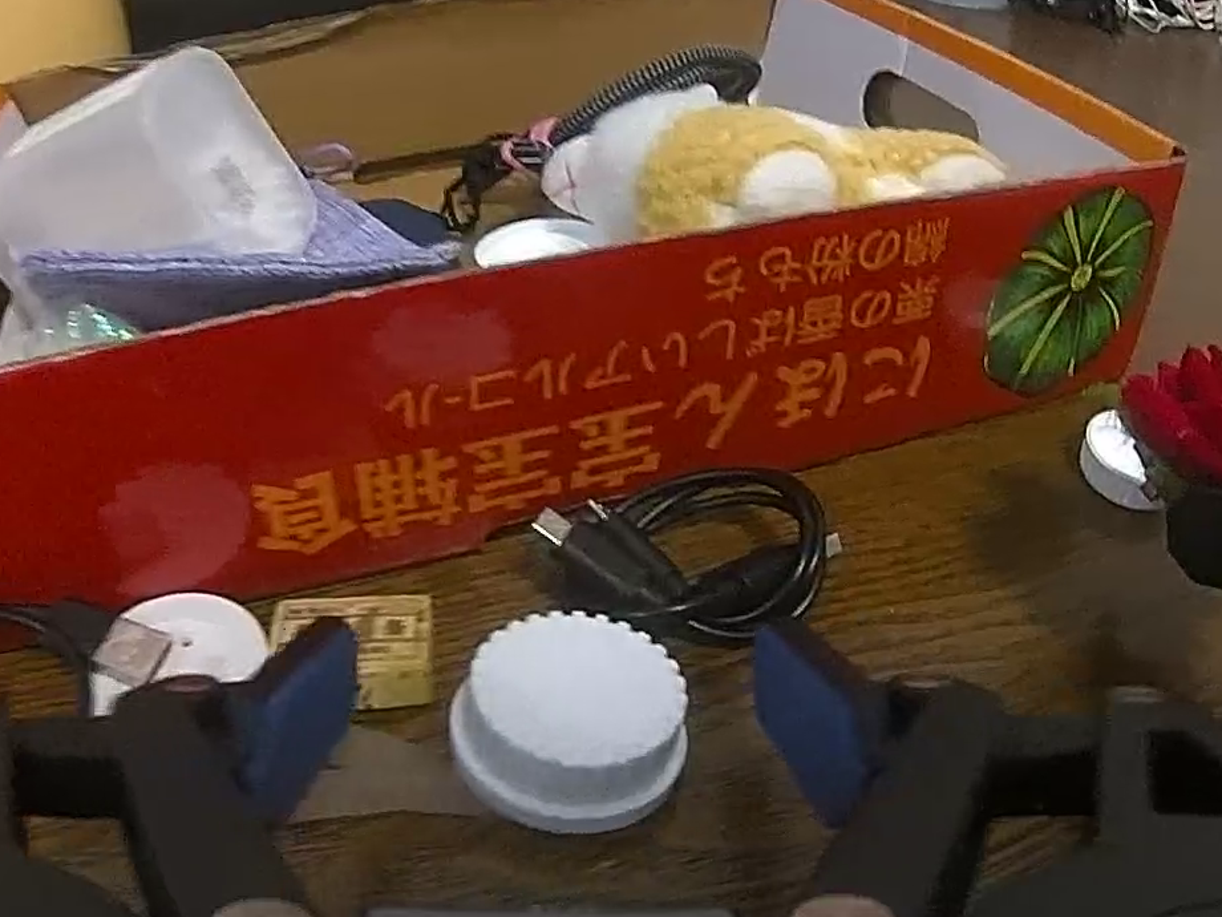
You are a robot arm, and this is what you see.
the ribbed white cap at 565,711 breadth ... 1.5 inches
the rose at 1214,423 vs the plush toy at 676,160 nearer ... the rose
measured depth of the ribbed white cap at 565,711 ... 6.1 inches
